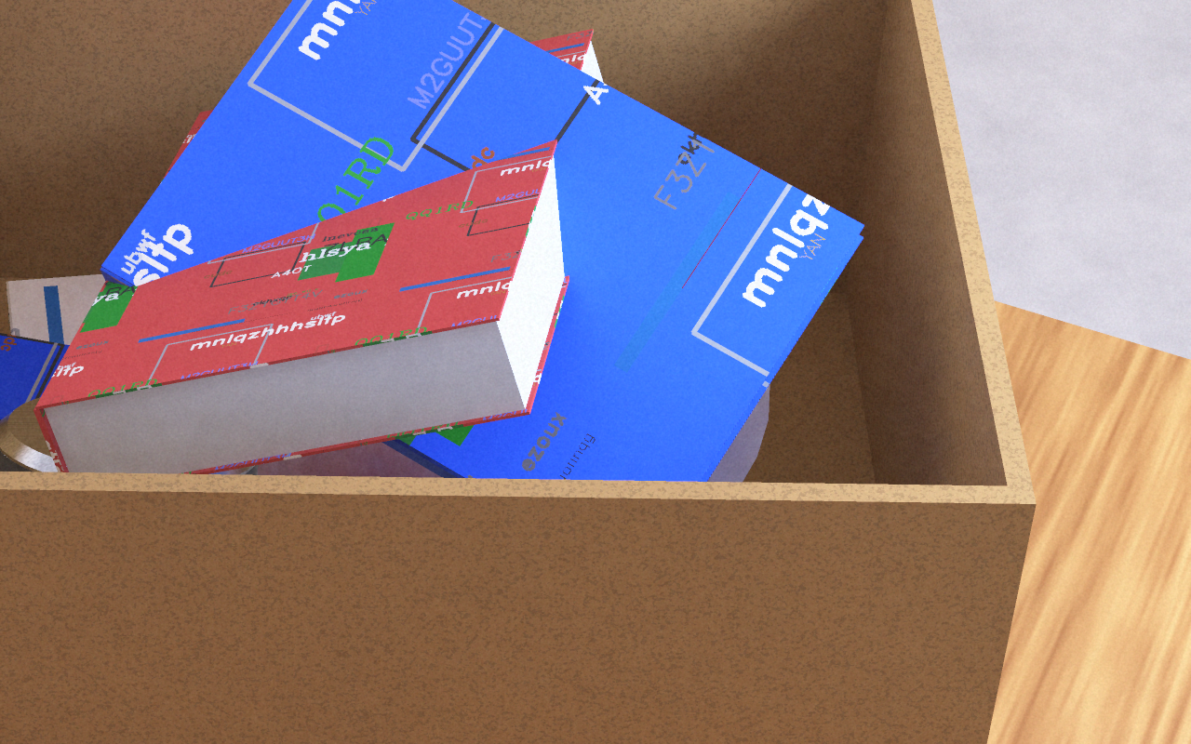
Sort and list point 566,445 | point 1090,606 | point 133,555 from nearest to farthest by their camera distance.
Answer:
point 133,555, point 566,445, point 1090,606

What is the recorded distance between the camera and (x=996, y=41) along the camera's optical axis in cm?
256.3

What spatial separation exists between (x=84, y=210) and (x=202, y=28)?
0.096 m

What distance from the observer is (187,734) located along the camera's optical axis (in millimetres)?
1017

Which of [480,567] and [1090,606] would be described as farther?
[1090,606]

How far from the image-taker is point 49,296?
1.212 metres

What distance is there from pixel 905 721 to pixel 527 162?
0.215 metres

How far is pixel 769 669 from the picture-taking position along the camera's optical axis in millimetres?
1009

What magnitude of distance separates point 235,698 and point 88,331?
129mm

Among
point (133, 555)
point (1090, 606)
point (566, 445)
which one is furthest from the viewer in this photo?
point (1090, 606)

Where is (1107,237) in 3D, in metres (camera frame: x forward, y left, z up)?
(2.389, -0.367, 0.096)

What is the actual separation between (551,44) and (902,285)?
0.486 ft

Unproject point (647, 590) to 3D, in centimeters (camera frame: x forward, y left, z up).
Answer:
(98.4, -1.5, -6.4)

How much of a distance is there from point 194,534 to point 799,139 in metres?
0.368

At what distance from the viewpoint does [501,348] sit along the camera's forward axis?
0.981 m

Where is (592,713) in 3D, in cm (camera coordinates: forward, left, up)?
(101.8, 0.1, -10.4)

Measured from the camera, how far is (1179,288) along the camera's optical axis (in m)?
2.351

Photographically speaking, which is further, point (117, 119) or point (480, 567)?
point (117, 119)

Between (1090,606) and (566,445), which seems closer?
(566,445)

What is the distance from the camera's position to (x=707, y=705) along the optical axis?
101.8 centimetres

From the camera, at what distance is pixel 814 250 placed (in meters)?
1.065

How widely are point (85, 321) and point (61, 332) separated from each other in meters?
0.143

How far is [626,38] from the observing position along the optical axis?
3.972ft
